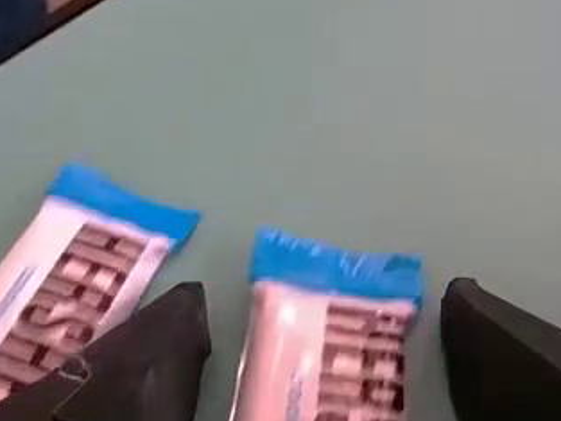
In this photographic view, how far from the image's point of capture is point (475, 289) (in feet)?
0.329

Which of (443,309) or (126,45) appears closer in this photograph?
(443,309)

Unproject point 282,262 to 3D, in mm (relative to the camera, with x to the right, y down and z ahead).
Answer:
(0, 10, 113)

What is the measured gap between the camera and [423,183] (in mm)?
126

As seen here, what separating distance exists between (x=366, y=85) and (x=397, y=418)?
0.084m

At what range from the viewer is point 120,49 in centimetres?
16.7

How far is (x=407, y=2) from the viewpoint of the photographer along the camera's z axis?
16.9 cm

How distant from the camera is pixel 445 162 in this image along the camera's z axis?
0.130 m

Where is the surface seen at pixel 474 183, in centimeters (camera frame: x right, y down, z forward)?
(4.2, -0.6, 12.5)

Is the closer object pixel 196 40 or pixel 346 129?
pixel 346 129

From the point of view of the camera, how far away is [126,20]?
17.6 centimetres

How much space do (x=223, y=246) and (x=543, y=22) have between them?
0.360ft

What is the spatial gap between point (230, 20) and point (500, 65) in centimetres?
7.6

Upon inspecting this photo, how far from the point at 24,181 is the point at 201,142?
43mm

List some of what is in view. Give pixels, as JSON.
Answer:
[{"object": "bar", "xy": [319, 416]}]

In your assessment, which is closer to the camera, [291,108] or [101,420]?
[101,420]

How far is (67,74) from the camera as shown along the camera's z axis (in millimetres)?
162

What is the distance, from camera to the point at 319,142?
13.7cm
